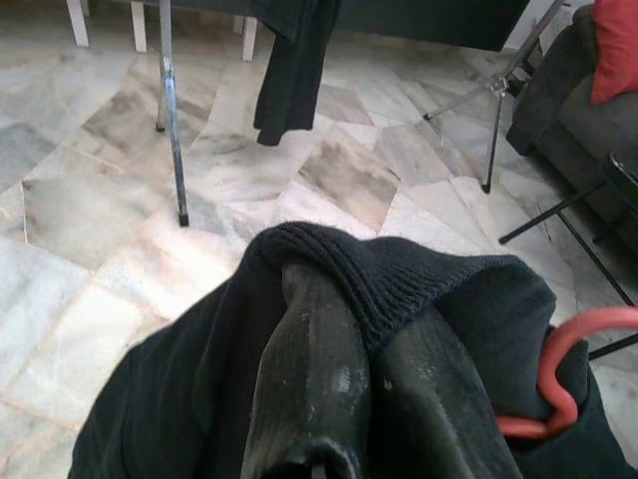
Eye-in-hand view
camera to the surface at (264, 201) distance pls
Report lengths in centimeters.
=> 109.3
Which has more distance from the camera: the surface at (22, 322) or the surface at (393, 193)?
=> surface at (393, 193)
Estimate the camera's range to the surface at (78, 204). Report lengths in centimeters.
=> 93.4
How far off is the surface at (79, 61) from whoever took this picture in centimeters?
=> 126.5
